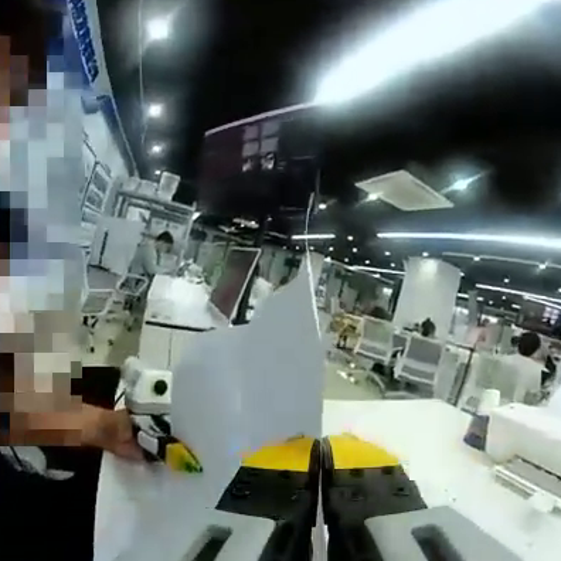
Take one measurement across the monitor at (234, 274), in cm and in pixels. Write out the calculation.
Physical span ~ 22.5 cm
Opposite edges: (219, 312), (246, 248)
Span in pixels = sqrt((246 - 219)**2 + (312 - 248)**2) = 69 px
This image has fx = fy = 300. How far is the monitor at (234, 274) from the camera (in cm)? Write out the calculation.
Depth = focal length * physical span / span in pixels = 300 * 22.5 / 69 = 97.8 cm
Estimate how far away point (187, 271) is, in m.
4.144
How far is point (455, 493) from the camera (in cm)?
47.4
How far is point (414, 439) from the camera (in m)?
0.724
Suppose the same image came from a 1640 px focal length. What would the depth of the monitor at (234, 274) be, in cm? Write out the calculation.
Depth = focal length * physical span / span in pixels = 1640 * 22.5 / 69 = 534.8 cm
